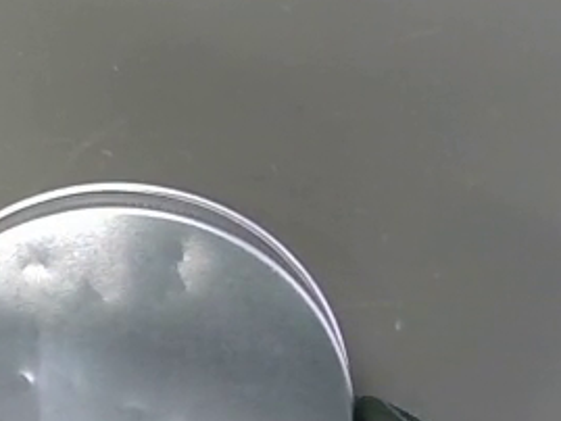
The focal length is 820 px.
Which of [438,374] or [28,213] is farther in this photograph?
[438,374]

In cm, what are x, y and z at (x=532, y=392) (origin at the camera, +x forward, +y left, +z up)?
(15.7, -4.5, -3.4)

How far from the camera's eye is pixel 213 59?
13.3cm

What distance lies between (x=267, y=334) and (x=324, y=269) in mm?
16

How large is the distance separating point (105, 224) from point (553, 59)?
2.99 inches

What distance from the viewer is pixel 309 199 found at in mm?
141

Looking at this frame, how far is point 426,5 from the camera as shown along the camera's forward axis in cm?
13.7

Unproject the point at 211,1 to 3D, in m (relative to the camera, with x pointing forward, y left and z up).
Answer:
(0.131, 0.011, 0.032)

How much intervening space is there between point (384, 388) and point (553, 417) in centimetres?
3.3

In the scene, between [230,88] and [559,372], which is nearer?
[230,88]

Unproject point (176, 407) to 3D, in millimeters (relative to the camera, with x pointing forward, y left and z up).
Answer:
(135, 17, -33)

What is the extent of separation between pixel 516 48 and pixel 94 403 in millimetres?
89

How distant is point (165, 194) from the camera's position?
0.136 m

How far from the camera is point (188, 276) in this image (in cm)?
13.1

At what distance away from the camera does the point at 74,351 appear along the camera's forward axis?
0.129 metres

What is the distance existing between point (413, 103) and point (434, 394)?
0.173 feet

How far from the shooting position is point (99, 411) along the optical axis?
13.2cm

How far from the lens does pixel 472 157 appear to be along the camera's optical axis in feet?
0.473

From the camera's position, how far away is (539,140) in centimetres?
14.6

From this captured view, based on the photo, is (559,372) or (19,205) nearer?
(19,205)
